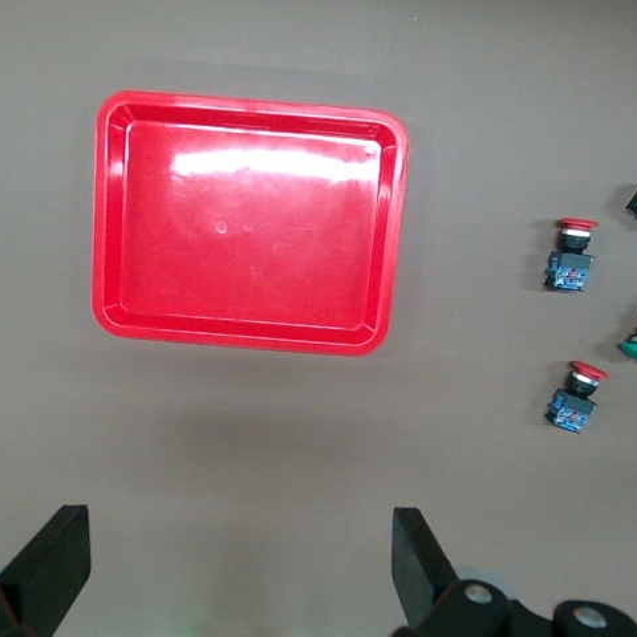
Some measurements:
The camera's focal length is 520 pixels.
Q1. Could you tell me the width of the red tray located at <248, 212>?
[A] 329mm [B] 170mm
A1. A

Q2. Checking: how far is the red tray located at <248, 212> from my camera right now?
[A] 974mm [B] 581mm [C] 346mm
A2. B

